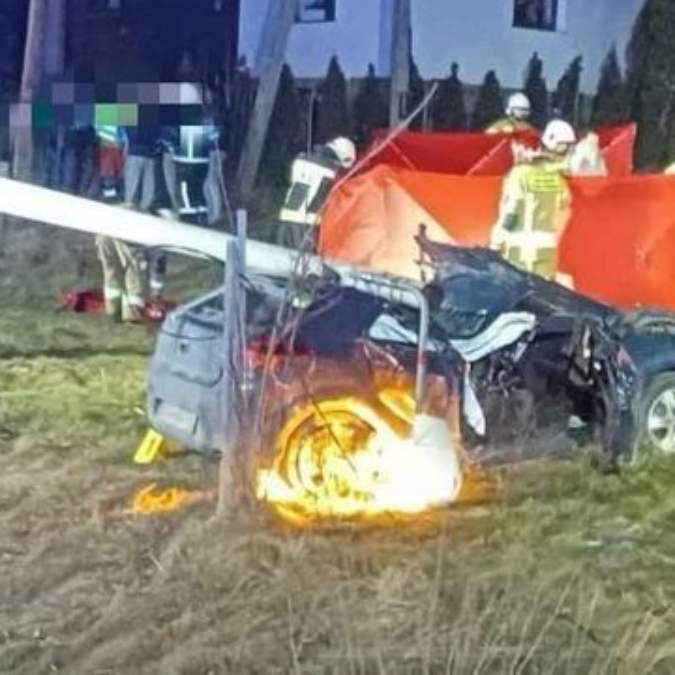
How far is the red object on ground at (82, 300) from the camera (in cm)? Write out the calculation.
Edges: (61, 302), (104, 300)
Real size ≈ 33.2 cm
Size in pixels = sqrt((104 - 61)^2 + (302 - 300)^2) = 43 px
Focal length ≈ 1990 px
Distance from the camera = focal length * real size / size in pixels = 1990 * 33.2 / 43 = 1536.5 cm
